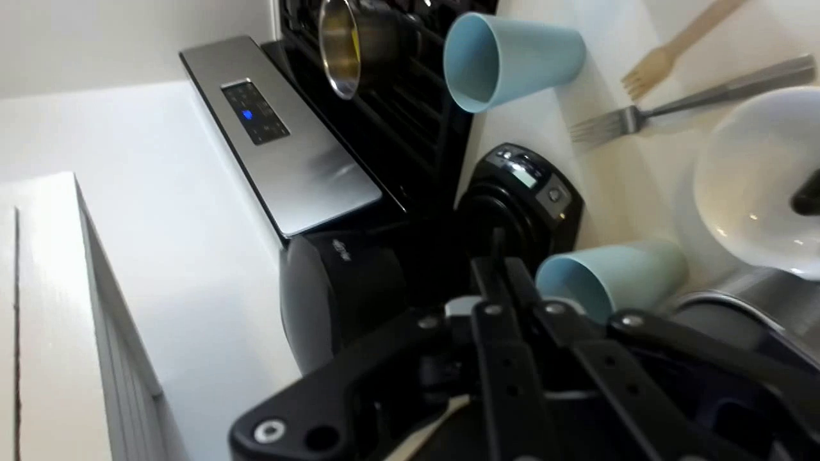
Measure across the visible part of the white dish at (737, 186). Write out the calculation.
True size ≈ 12.6 cm
Opposite edges: (756, 97), (756, 265)
Size in the image = 265 - 97 = 168 px
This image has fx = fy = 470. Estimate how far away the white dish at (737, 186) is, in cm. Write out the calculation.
Distance from the camera = focal length × true size / size in the image = 470 × 12.6 / 168 = 35.2 cm
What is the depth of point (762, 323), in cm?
31.2
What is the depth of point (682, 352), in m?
0.107
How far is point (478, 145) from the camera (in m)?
0.685
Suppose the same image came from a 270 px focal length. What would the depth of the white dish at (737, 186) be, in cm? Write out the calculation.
Distance from the camera = focal length × true size / size in the image = 270 × 12.6 / 168 = 20.2 cm
